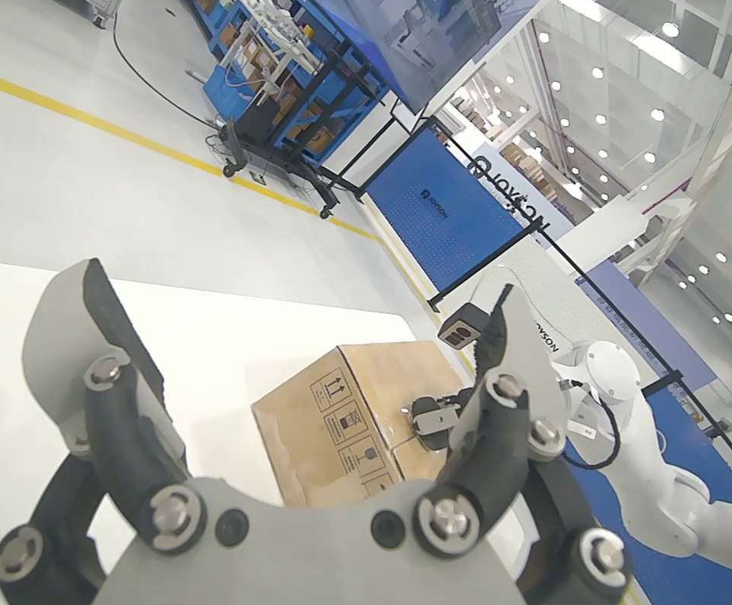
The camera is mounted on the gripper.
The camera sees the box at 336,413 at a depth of 39 cm.
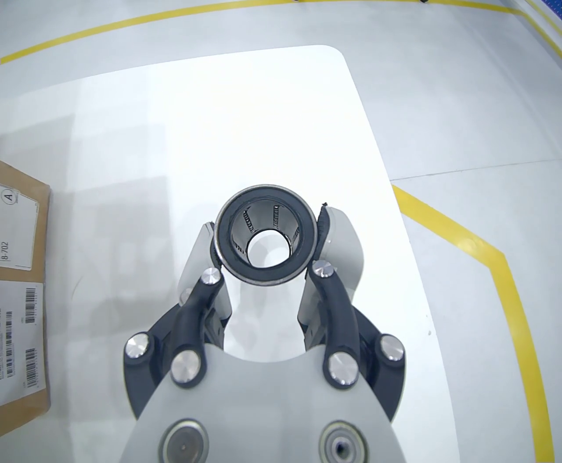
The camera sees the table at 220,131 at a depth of 25 cm.
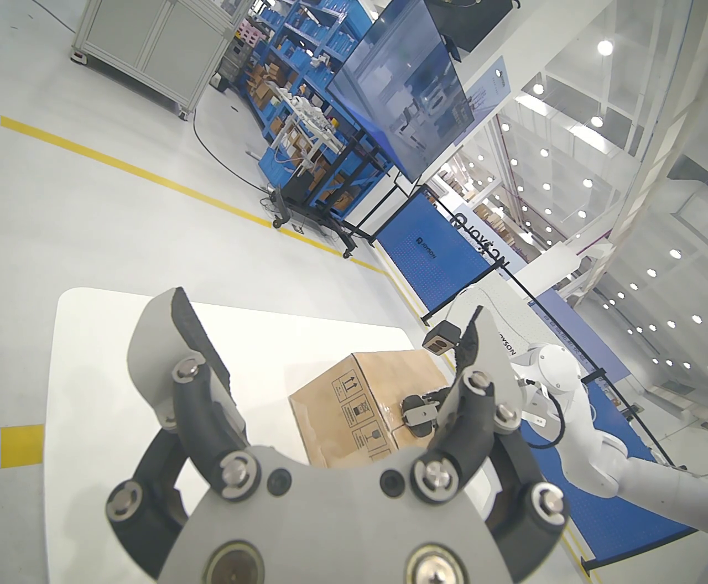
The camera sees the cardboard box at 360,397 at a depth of 38 cm.
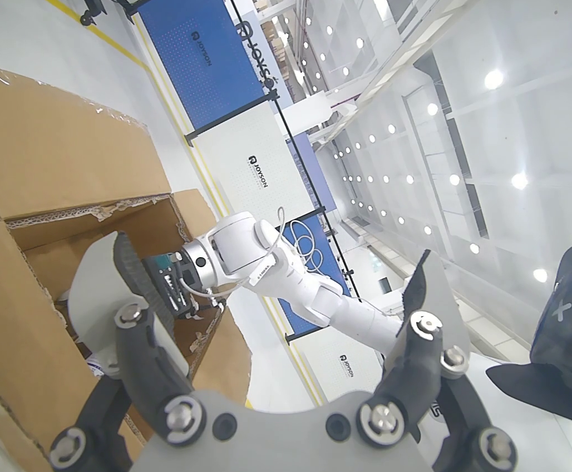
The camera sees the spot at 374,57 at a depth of 544 cm.
